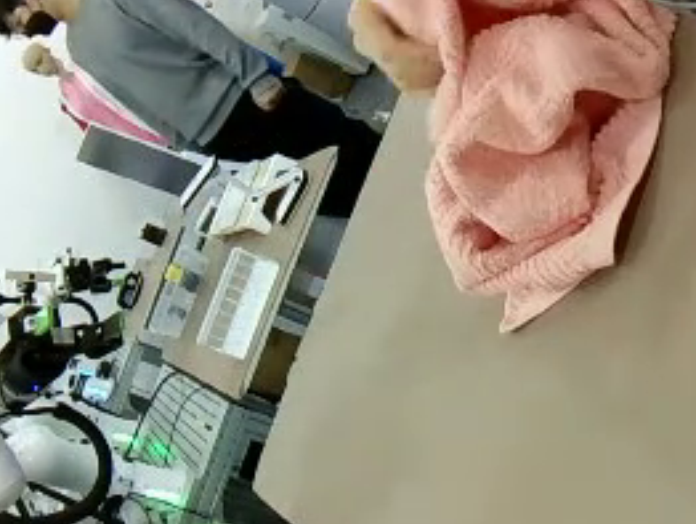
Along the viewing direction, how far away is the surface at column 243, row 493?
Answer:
Around 2.121m.
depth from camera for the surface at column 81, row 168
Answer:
4.157m from the camera.
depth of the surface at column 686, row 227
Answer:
Estimated at 0.605m.
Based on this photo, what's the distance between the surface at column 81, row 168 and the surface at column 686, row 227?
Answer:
It's about 3.842m.
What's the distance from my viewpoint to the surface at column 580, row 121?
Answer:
Somewhere near 0.701m.
